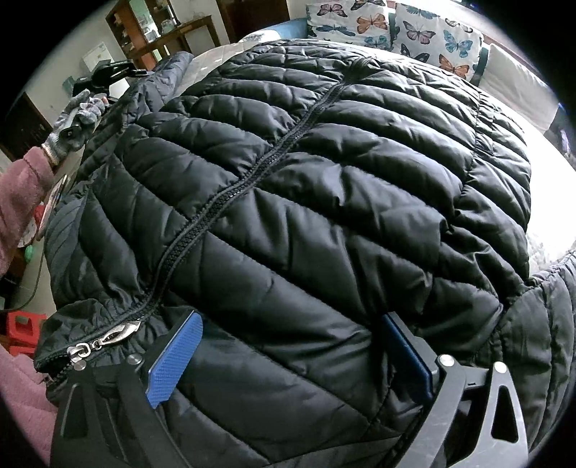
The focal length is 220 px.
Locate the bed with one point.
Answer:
[540, 215]

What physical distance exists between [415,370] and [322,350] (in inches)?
1.73

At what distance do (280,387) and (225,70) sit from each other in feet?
1.056

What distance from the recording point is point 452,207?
0.336ft

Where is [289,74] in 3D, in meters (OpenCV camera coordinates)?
(0.002, -0.182, 0.182)

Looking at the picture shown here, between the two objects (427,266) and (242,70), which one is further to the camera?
(242,70)

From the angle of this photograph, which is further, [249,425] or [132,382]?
[249,425]

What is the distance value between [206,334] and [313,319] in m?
0.058

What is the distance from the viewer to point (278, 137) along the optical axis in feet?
0.494

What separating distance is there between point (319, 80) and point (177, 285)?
0.718ft

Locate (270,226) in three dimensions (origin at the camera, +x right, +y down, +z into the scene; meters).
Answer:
(-0.009, -0.011, 0.116)

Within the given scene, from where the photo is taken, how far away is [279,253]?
11.0cm

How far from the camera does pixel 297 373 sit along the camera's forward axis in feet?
0.301

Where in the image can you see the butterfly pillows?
[413, 32]

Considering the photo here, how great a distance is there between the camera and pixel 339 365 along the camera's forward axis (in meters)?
0.091

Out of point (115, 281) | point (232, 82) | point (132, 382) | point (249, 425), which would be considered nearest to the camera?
point (132, 382)

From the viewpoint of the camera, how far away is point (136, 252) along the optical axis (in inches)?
4.93

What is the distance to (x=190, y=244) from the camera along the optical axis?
12.0cm

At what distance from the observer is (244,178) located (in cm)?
13.7
